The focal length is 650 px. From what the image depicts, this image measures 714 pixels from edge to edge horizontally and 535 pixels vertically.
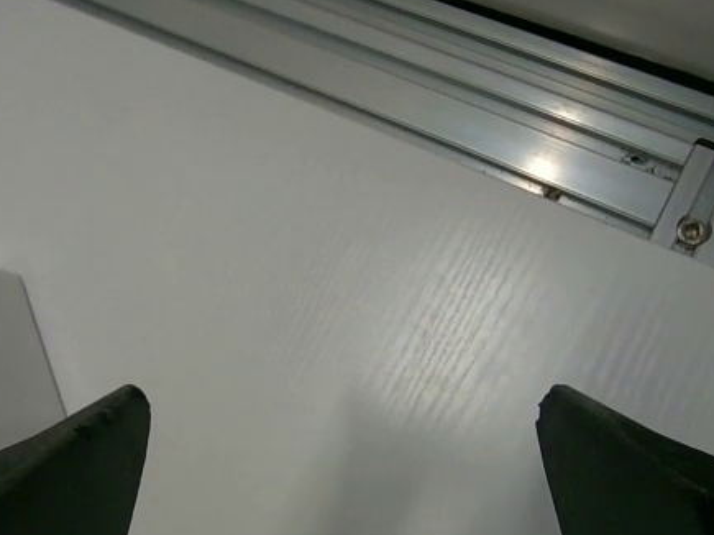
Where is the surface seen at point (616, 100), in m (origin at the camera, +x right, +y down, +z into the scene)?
(0.111, -0.071, 0.280)

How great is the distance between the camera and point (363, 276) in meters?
0.273

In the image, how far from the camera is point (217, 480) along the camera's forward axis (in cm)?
26.9

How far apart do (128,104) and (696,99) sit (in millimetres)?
258

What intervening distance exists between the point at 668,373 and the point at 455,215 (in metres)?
0.102

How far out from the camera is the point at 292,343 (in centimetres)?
27.4

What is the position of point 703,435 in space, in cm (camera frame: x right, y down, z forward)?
(12.7, 6.2, 23.3)

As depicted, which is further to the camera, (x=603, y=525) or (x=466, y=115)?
(x=466, y=115)

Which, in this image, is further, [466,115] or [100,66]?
[100,66]

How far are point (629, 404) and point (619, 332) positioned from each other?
27 mm

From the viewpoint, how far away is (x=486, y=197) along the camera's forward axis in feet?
0.880

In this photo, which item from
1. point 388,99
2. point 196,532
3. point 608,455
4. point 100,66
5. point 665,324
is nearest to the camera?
point 608,455

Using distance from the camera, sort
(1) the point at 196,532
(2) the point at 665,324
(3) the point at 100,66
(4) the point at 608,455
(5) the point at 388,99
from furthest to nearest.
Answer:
1. (3) the point at 100,66
2. (5) the point at 388,99
3. (1) the point at 196,532
4. (2) the point at 665,324
5. (4) the point at 608,455

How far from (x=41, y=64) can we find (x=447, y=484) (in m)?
0.286

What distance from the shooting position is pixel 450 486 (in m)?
0.248

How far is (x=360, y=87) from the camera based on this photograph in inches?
11.60

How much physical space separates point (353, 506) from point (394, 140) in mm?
154

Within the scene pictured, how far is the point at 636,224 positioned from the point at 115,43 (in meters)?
0.258

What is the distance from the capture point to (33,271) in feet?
1.017

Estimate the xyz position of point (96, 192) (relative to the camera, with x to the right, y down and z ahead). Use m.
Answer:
(-0.126, -0.036, 0.311)

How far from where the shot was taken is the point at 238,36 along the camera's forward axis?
31.5 centimetres

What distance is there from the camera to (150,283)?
0.295 m

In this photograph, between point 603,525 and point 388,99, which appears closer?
point 603,525
